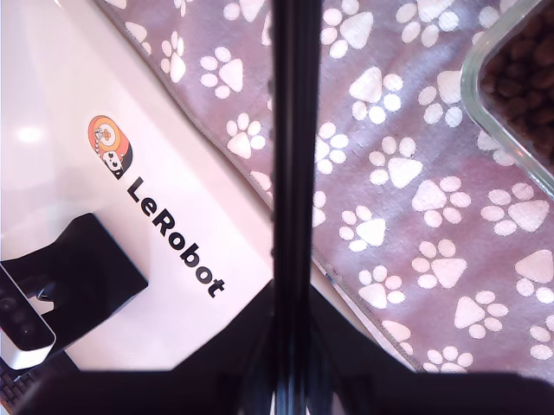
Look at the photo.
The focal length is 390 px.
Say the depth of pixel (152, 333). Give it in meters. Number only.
0.353
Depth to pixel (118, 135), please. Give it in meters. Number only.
0.304
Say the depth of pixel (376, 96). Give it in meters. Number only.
0.232
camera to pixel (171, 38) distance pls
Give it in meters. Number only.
0.275
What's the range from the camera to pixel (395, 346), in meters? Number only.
0.279
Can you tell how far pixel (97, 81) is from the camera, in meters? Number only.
0.298
